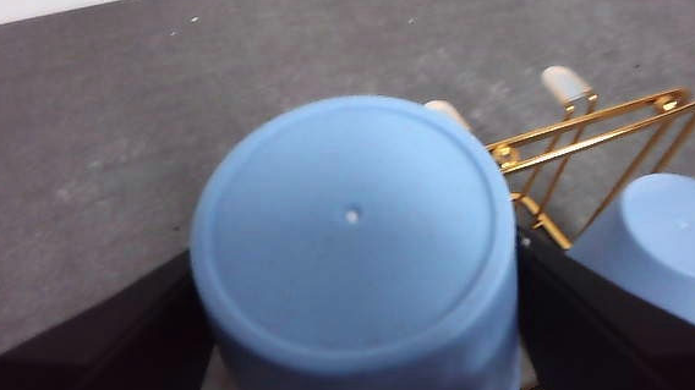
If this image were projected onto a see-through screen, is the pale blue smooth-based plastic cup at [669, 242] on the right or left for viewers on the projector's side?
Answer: right
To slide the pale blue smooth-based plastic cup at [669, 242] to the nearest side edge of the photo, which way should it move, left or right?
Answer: right
